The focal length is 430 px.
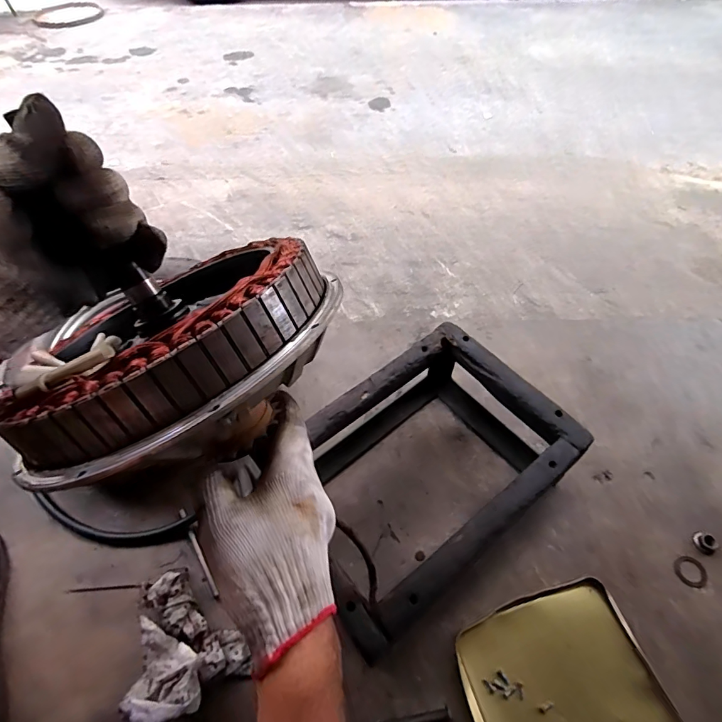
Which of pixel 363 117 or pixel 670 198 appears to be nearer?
pixel 670 198

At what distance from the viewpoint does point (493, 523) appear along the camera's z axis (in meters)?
0.473

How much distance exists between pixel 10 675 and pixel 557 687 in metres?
0.661

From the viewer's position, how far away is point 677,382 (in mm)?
766

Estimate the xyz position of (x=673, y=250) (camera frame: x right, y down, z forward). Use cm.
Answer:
(78.4, -27.8, 107.8)

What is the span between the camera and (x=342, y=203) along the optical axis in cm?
124.0

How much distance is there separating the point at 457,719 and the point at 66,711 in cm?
45.7

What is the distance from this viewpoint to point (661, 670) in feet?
1.698

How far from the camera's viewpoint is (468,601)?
0.563 meters

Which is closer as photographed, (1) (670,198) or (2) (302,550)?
(2) (302,550)

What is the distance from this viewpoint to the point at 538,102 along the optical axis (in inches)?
81.87

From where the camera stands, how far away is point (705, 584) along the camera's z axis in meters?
0.574

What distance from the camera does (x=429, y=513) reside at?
0.637 meters

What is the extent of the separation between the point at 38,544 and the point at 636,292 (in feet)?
3.905

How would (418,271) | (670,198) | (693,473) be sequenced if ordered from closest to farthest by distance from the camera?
1. (693,473)
2. (418,271)
3. (670,198)

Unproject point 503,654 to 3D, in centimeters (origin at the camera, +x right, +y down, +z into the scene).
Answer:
(17.6, 36.1, 52.9)

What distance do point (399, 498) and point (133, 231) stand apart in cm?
52.8

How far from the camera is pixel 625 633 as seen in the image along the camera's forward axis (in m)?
0.535

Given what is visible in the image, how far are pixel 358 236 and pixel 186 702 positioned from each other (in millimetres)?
965

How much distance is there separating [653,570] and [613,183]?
1.311 m

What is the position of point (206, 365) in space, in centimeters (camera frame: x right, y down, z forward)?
(-7.0, 0.2, 19.7)

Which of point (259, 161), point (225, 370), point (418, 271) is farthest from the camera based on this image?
point (259, 161)

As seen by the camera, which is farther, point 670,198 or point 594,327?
point 670,198
